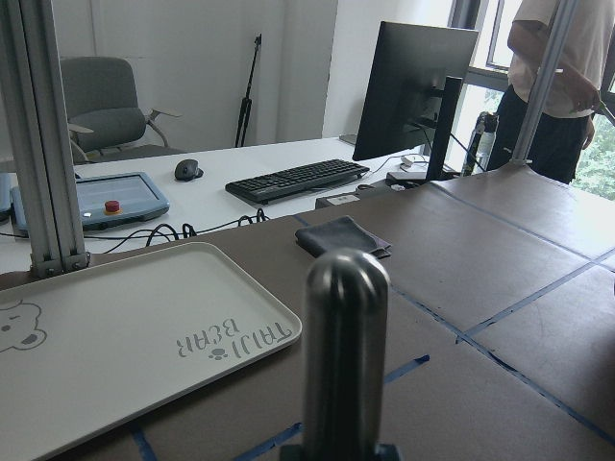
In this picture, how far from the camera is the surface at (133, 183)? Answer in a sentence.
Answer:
The camera is separated from the surface at (133, 183) by 1094 millimeters.
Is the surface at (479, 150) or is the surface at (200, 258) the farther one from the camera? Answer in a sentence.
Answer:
Comparing the surface at (479, 150) with the surface at (200, 258), the object at greater depth is the surface at (479, 150).
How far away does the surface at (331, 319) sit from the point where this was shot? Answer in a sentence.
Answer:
In this image, the depth of the surface at (331, 319) is roughly 112 millimeters.
